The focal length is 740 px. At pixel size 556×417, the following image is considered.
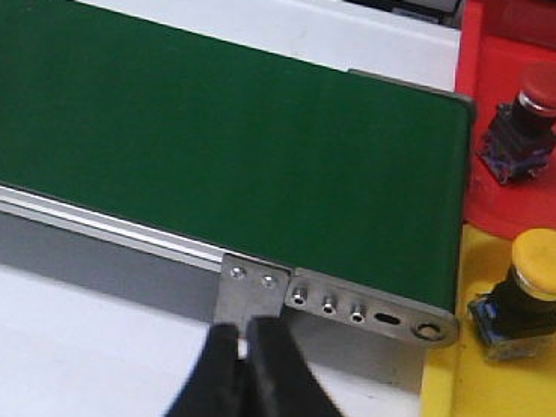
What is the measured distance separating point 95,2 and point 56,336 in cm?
29.4

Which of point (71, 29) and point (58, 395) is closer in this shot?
point (58, 395)

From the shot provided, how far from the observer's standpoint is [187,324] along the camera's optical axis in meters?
0.40

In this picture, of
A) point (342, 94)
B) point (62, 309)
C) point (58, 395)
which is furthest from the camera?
point (342, 94)

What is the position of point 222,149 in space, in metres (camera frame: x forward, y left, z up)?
(0.389, 0.029, 0.031)

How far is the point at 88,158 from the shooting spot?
0.37 meters

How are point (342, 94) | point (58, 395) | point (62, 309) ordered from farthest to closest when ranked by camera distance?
point (342, 94) → point (62, 309) → point (58, 395)

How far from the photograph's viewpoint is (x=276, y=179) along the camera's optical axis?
0.38 m

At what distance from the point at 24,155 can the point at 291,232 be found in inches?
5.47

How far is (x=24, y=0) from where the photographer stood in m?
0.44

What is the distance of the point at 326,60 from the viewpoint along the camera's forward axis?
1.832 ft

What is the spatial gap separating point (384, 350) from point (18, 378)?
0.19 m

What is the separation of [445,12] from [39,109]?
35.8cm

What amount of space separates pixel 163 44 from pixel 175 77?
0.03 meters

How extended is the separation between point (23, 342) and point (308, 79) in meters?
0.21

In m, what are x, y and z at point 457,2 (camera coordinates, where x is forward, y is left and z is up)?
(0.596, -0.143, 0.165)

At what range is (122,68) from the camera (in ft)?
1.37

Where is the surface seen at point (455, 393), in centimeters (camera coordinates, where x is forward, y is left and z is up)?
(39.5, -9.1, -9.5)

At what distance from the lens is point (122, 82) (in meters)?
0.41

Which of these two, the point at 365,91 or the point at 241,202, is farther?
the point at 365,91

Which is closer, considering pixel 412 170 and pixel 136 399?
pixel 136 399

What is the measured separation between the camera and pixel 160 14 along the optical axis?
1.868ft

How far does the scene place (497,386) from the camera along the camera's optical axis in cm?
40.2
